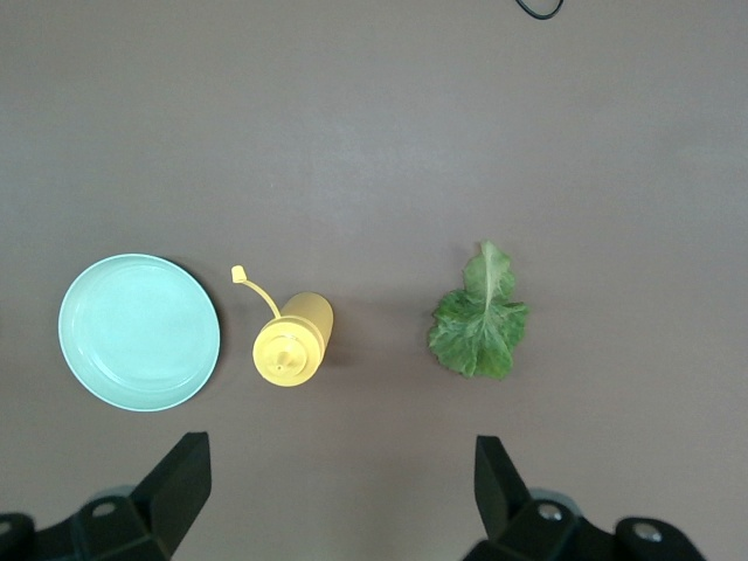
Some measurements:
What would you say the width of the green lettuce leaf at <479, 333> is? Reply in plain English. From the image, the width of the green lettuce leaf at <479, 333> is estimated at 108 mm.
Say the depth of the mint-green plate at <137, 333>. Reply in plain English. From where the picture was taken, the mint-green plate at <137, 333> is about 566 mm away.
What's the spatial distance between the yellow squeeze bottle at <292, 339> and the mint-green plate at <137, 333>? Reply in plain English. A straight line from the yellow squeeze bottle at <292, 339> to the mint-green plate at <137, 333> would be 284 mm long.
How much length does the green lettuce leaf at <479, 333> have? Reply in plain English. The length of the green lettuce leaf at <479, 333> is about 155 mm.
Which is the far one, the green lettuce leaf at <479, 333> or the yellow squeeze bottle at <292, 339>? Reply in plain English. Checking the green lettuce leaf at <479, 333> against the yellow squeeze bottle at <292, 339>, the farther from the camera turns out to be the green lettuce leaf.
